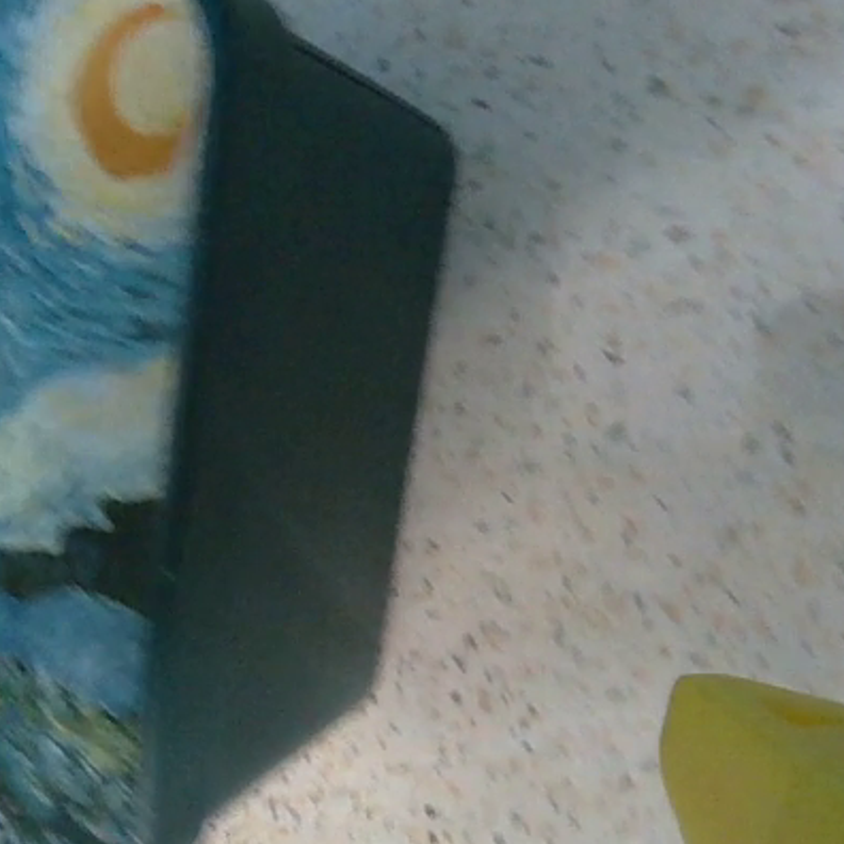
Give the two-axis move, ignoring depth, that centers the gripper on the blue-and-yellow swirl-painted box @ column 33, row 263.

1.5 inches left, 1.6 inches up

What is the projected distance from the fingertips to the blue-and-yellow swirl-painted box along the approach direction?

1.5 inches

